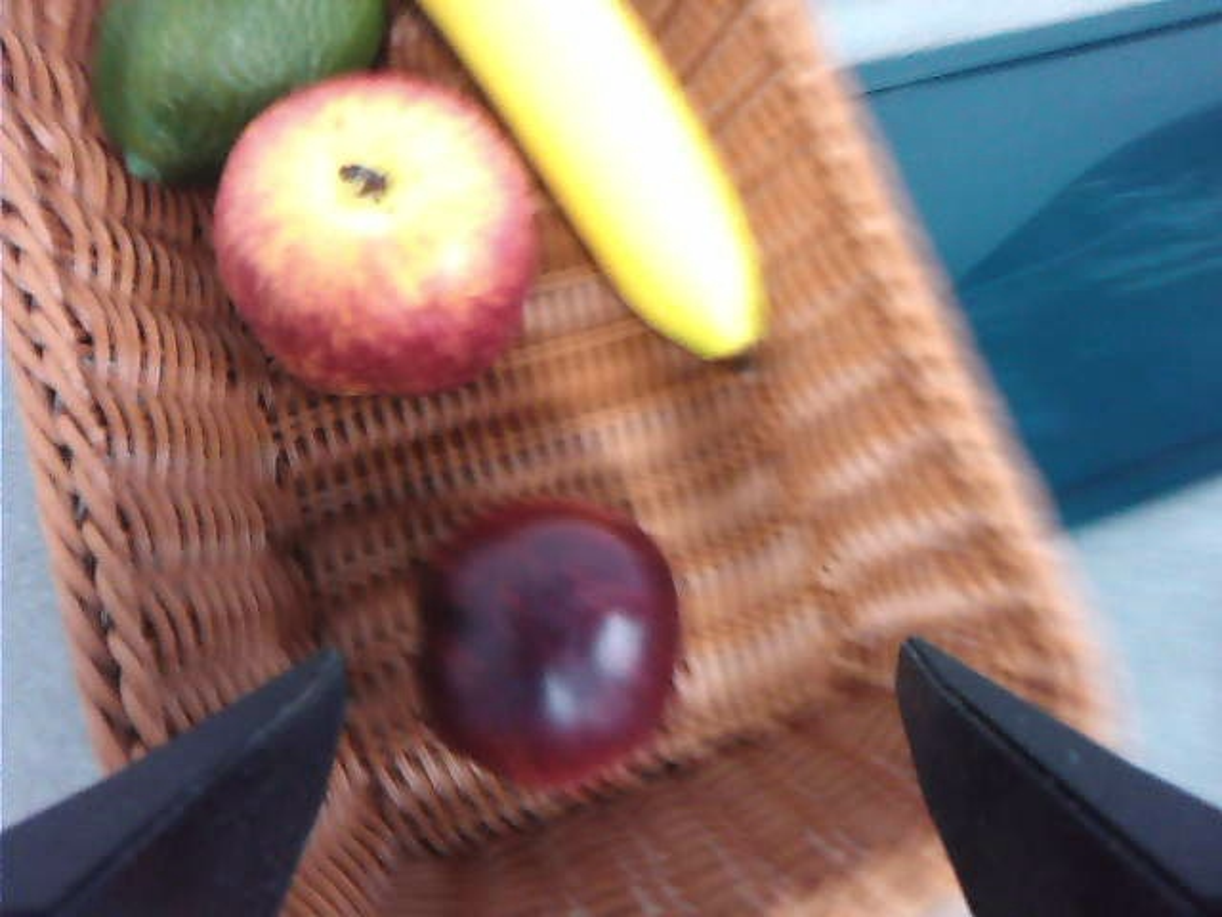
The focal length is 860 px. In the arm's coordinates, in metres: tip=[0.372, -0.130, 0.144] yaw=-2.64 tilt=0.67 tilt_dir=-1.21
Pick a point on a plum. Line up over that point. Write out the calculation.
Plum: at (550, 640)
Spot straight below the gripper: (604, 686)
Gap right in the image ≈ -0.011 m
Gap up in the image ≈ 0.009 m
Image right, in the arm's axes = (cos(yaw), sin(yaw)) = (cos(-2.64), sin(-2.64)) = (-0.877, -0.481)
Image up, in the arm's axes = (-sin(yaw), cos(yaw)) = (0.481, -0.877)
Move = gap right × image right + gap up × image up = -0.011 × (-0.877, -0.481) + 0.009 × (0.481, -0.877) = (0.014, -0.003) m
Target = tip + move = (0.372, -0.130) + (0.014, -0.003) = (0.386, -0.133) m
Length of the move = √(0.014² + (-0.003)²) = 0.014 m
Lined up before moving (within 0.02 m)? 0.014 < 0.02, so yes
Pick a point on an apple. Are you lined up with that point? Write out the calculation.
Apple: at (373, 230)
Spot straight below the gripper: (604, 686)
Gap right in the image ≈ -0.049 m
Gap up in the image ≈ 0.088 m
Image right, in the arm's axes = (cos(yaw), sin(yaw)) = (cos(-2.64), sin(-2.64)) = (-0.877, -0.481)
Image up, in the arm's axes = (-sin(yaw), cos(yaw)) = (0.481, -0.877)
Move = gap right × image right + gap up × image up = -0.049 × (-0.877, -0.481) + 0.088 × (0.481, -0.877) = (0.085, -0.054) m
Target = tip + move = (0.372, -0.130) + (0.085, -0.054) = (0.457, -0.184) m
Length of the move = √(0.085² + (-0.054)²) = 0.101 m
Lined up (within 0.02 m)? 0.101 ≥ 0.02, so no
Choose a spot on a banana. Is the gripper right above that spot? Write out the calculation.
Banana: at (602, 163)
Spot straight below the gripper: (604, 686)
Gap right in the image ≈ 0.000 m
Gap up in the image ≈ 0.127 m
Image right, in the arm's axes = (cos(yaw), sin(yaw)) = (cos(-2.64), sin(-2.64)) = (-0.877, -0.481)
Image up, in the arm's axes = (-sin(yaw), cos(yaw)) = (0.481, -0.877)
Move = gap right × image right + gap up × image up = 0.000 × (-0.877, -0.481) + 0.127 × (0.481, -0.877) = (0.061, -0.111) m
Target = tip + move = (0.372, -0.130) + (0.061, -0.111) = (0.433, -0.241) m
Length of the move = √(0.061² + (-0.111)²) = 0.127 m
Lined up (within 0.02 m)? 0.127 ≥ 0.02, so no
